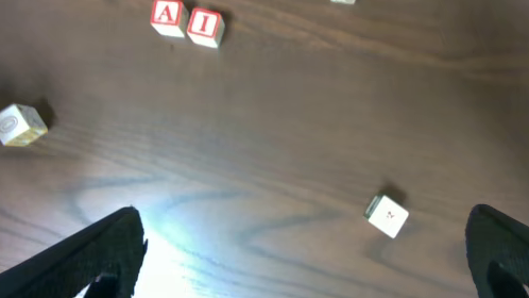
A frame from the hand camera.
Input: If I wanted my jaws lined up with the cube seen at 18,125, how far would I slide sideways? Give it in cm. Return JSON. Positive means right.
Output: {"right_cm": -28.5}
